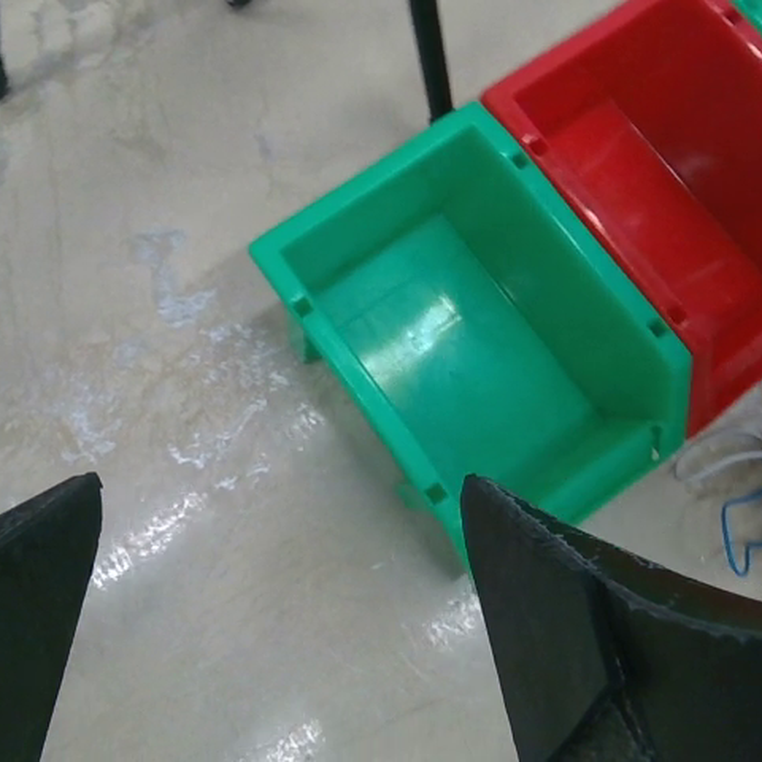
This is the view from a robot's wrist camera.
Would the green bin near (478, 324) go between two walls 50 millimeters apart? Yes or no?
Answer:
No
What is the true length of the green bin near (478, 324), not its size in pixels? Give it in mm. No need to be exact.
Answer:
Probably 179 millimeters.
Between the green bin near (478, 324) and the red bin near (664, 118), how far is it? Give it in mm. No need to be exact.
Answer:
My estimate is 147 millimeters.
